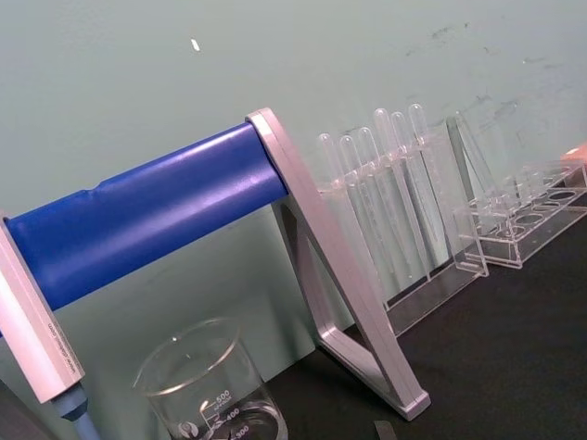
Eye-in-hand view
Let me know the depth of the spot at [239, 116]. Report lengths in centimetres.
Around 44.9 centimeters.

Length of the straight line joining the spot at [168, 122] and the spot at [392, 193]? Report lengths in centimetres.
Around 31.1 centimeters.

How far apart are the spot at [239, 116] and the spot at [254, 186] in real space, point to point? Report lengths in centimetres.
Around 18.7 centimeters.

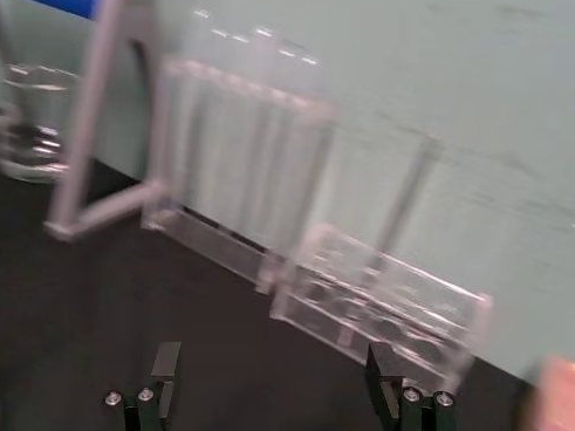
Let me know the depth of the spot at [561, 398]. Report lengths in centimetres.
Around 35.0 centimeters.

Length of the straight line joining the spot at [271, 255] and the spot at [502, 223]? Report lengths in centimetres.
Around 22.8 centimeters.

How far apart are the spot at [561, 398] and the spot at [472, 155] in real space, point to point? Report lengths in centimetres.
Around 19.4 centimeters.

